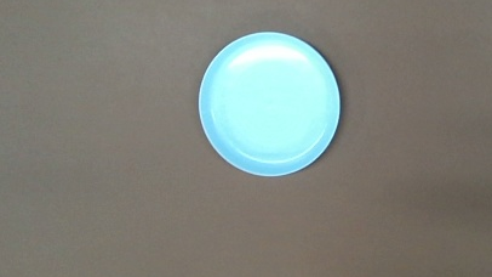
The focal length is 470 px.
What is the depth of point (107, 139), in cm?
65.9
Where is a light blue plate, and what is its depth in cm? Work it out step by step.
Location: (268, 90)
Edges: (269, 33), (269, 175)
Apparent span = 175 - 33 = 142 px
Actual span: about 18.5 cm
Distance = focal length * actual span / apparent span = 470 * 18.5 / 142 = 61.2 cm
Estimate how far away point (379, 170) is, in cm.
62.1
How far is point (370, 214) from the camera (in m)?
0.631
